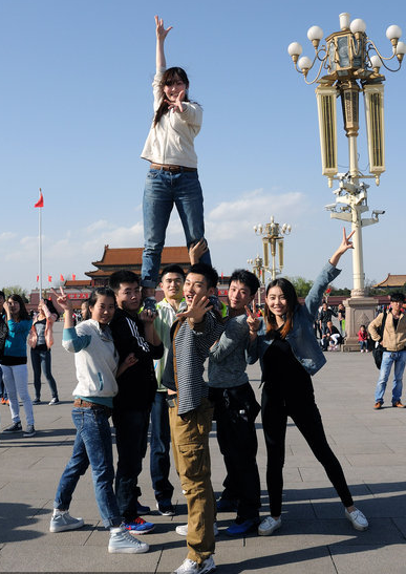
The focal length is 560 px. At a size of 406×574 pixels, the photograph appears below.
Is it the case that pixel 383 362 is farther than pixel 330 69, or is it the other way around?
pixel 330 69

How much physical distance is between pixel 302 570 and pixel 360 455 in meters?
2.61

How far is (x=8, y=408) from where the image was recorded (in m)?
8.79

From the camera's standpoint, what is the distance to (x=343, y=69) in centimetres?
1808

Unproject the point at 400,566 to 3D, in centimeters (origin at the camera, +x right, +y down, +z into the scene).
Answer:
(106, 150, 302)

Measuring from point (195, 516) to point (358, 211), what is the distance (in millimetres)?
17141

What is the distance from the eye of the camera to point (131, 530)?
3.67 metres

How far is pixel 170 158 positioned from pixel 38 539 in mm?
2799

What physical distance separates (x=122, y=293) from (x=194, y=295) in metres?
0.79

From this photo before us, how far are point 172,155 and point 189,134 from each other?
0.24 m

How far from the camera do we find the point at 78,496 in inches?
174

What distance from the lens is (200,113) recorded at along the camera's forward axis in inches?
171

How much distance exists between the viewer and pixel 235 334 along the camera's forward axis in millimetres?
3569

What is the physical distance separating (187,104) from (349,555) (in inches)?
127

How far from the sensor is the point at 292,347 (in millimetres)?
3729

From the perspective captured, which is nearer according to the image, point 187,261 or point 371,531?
point 371,531

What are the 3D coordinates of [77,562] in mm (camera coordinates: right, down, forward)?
(-710, 1557, 3188)

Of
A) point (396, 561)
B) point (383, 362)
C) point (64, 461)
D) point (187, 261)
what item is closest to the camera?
point (396, 561)

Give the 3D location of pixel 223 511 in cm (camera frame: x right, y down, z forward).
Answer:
(16, 168, 420)

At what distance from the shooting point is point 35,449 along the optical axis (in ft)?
20.2

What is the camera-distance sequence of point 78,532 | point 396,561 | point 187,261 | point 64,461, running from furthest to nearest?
1. point 187,261
2. point 64,461
3. point 78,532
4. point 396,561

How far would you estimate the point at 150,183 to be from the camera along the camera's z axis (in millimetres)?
4333
